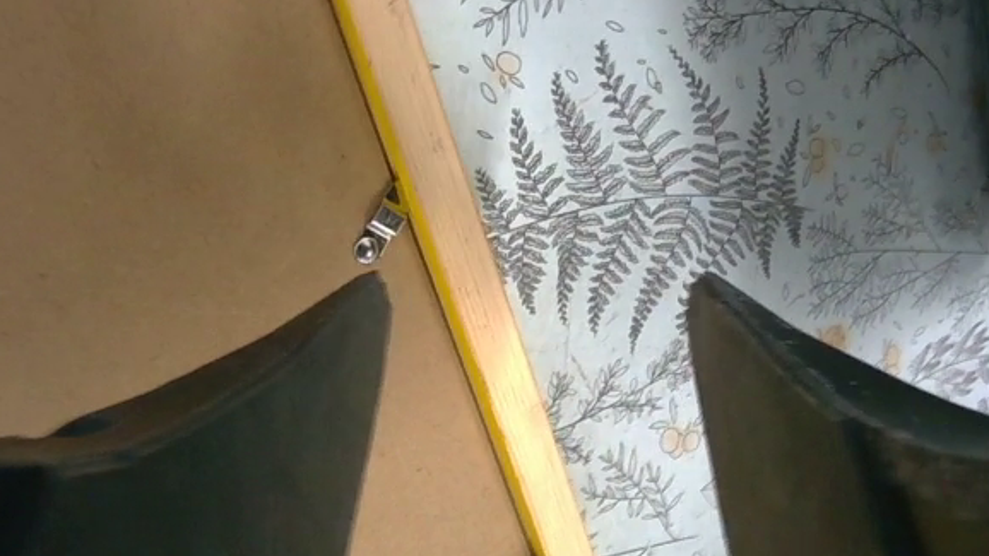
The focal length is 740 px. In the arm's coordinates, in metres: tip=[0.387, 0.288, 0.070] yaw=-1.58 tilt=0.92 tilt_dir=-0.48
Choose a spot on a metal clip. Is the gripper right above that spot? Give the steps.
Metal clip: at (384, 226)
Going straight down, the gripper lands at: (430, 254)
Offset right in the picture ~ -0.010 m
Offset up in the picture ~ 0.008 m
Picture right, in the arm's axes = (cos(yaw), sin(yaw)) = (cos(-1.58), sin(-1.58)) = (-0.009, -1.000)
Picture up, in the arm's axes = (-sin(yaw), cos(yaw)) = (1.000, -0.009)
Move = offset right * picture right + offset up * picture up = -0.010 * (-0.009, -1.000) + 0.008 * (1.000, -0.009) = (0.008, 0.010) m
Goal = tip + move = (0.387, 0.288) + (0.008, 0.010) = (0.395, 0.298) m
Distance to move = sqrt(0.008**2 + 0.010**2) = 0.013 m
Lined up (within 0.02 m)? 0.013 < 0.02, so yes
